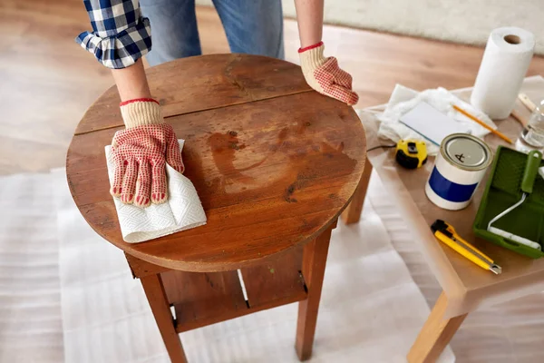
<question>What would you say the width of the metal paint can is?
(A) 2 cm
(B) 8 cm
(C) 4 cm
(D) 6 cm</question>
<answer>B</answer>
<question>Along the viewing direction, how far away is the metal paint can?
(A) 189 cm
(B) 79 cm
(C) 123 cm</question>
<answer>C</answer>
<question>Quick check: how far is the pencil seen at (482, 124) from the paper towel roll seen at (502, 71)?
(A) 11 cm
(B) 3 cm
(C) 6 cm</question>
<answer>A</answer>
